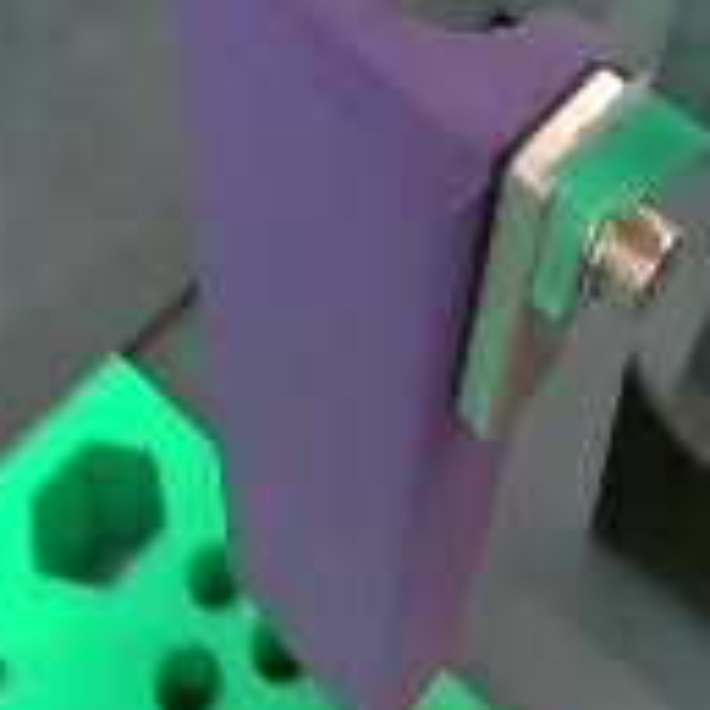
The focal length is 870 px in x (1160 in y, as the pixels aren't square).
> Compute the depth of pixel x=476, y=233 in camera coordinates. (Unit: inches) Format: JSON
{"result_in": 4.5}
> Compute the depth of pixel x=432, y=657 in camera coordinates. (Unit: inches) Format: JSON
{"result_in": 8.4}
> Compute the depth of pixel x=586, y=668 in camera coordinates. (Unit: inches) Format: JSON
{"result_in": 12.9}
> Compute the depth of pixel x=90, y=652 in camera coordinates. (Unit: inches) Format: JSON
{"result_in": 10.9}
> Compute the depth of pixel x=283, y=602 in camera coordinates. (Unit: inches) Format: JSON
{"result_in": 8.6}
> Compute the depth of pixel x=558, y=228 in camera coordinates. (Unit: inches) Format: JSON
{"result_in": 4.2}
